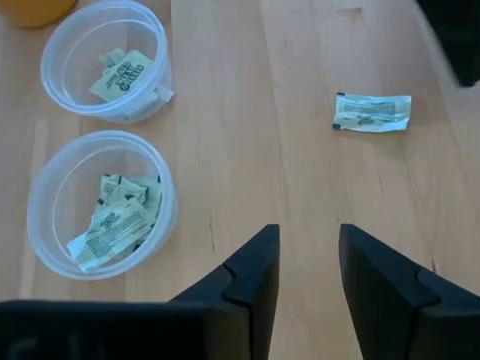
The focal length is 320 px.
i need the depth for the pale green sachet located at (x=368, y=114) ~10.6 in
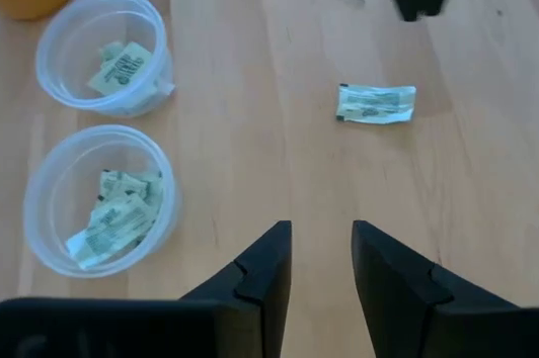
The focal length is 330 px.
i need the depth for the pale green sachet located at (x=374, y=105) ~10.6 in
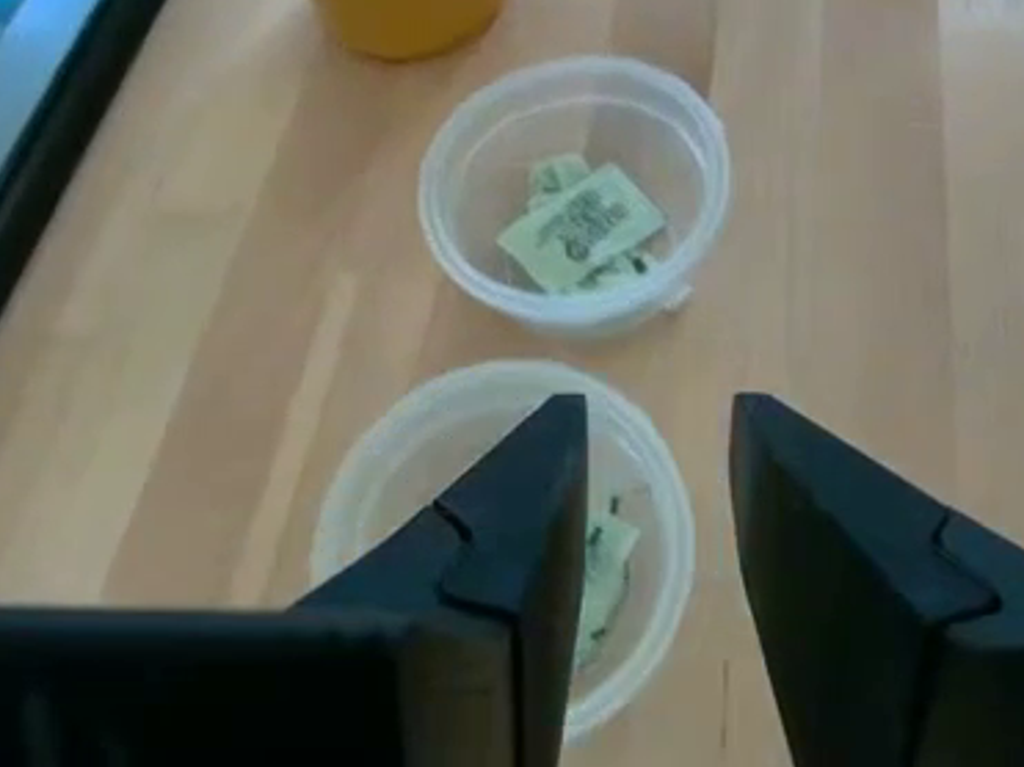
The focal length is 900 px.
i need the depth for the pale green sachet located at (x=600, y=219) ~13.3 in
